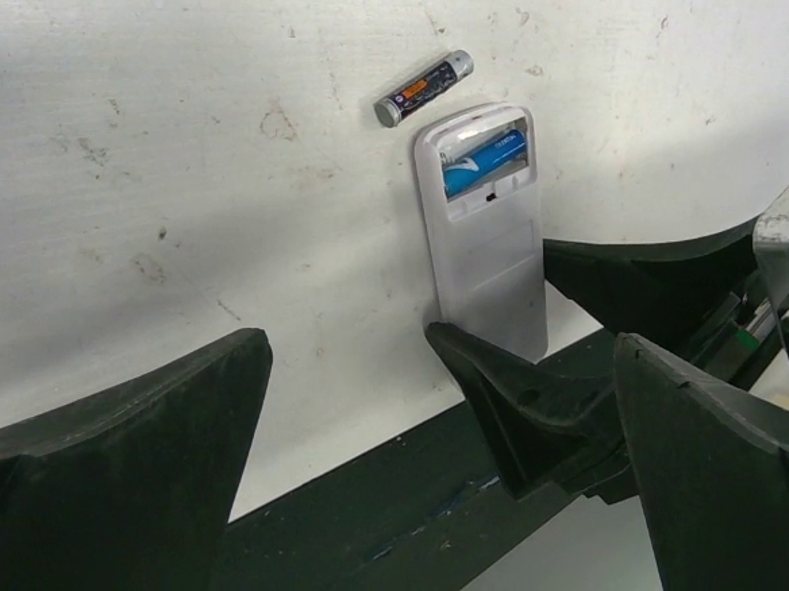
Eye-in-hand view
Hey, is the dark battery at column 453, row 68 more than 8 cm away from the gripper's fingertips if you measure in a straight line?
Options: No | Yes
Yes
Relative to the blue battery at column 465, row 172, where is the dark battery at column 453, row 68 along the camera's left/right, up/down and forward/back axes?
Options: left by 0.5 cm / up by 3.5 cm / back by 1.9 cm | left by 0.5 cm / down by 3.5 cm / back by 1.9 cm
left by 0.5 cm / up by 3.5 cm / back by 1.9 cm
